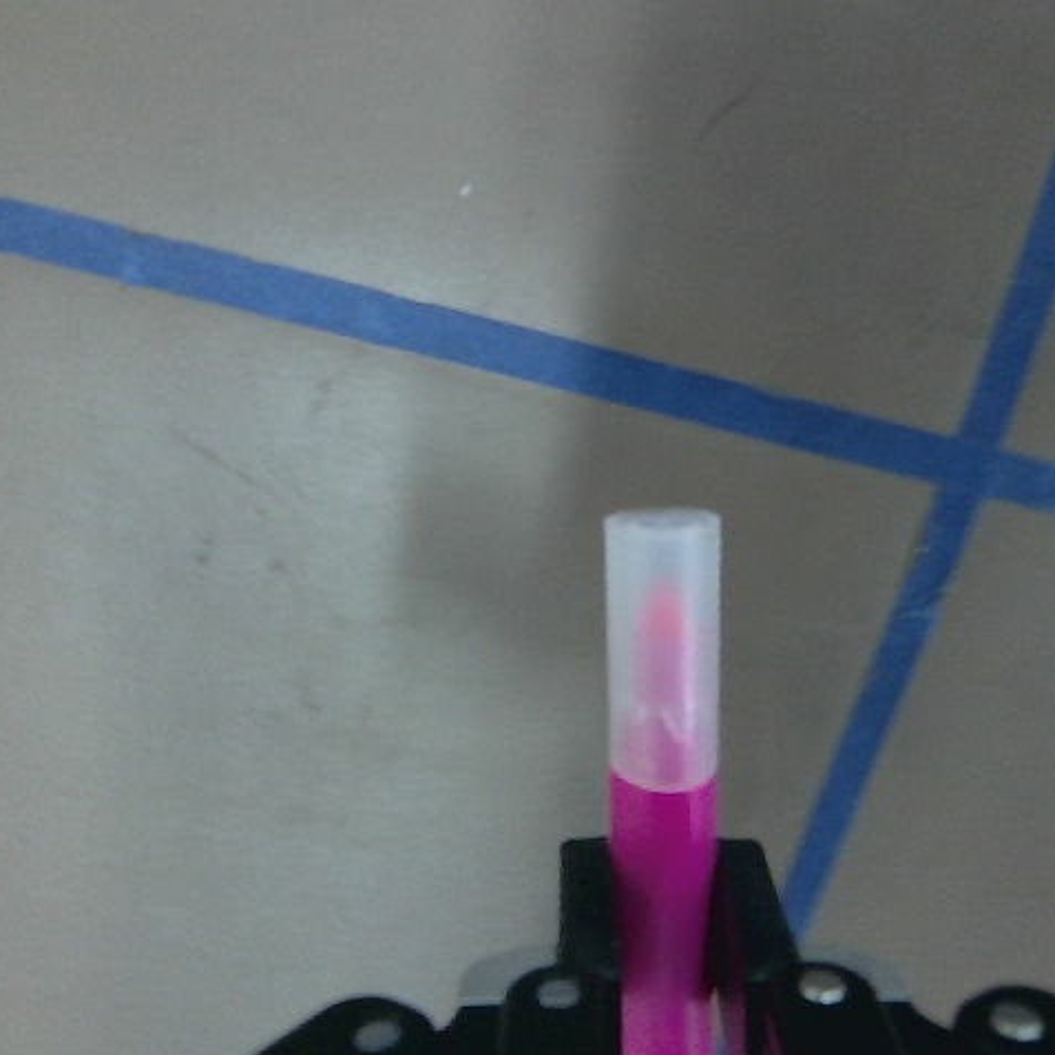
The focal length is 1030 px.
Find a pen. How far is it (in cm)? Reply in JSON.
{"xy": [660, 551], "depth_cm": 13.7}
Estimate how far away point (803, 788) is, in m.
0.232
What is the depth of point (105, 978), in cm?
23.5
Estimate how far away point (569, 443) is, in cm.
20.7
